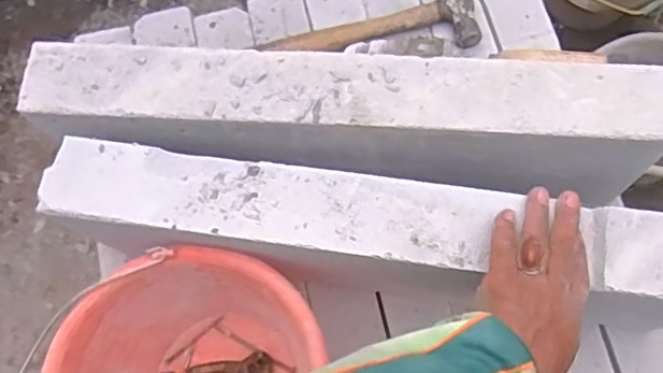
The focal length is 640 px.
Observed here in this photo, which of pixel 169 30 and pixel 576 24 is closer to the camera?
pixel 169 30

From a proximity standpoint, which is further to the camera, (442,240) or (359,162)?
(359,162)

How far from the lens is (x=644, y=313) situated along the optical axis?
65.7 cm

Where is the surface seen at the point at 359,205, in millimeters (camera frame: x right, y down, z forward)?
(24, 16, 545)

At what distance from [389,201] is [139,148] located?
0.227 meters

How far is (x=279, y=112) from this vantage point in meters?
0.577

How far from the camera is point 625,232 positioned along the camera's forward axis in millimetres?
517

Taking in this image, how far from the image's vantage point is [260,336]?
27.38 inches

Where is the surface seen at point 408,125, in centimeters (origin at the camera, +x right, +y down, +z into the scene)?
(6.9, -5.4, 56.4)

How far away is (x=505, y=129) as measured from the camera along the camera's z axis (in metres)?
0.557

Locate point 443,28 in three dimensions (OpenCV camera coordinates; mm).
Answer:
(144, -202, 812)

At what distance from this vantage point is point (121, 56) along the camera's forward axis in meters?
0.602

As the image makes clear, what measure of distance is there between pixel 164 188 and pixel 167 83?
3.92 inches

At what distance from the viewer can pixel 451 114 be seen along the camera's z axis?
1.849ft

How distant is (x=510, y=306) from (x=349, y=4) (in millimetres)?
507

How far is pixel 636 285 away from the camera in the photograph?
506mm

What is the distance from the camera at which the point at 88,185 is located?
579 mm

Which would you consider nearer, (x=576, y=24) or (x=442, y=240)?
(x=442, y=240)

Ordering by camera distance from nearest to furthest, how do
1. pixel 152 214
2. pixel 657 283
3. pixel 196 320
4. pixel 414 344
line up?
1. pixel 414 344
2. pixel 657 283
3. pixel 152 214
4. pixel 196 320

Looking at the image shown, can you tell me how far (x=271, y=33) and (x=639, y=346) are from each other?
573 millimetres

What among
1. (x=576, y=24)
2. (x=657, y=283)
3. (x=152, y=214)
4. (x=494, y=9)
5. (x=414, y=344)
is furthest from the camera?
(x=576, y=24)

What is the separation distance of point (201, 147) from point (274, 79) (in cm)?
10.2

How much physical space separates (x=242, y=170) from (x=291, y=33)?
1.061 ft
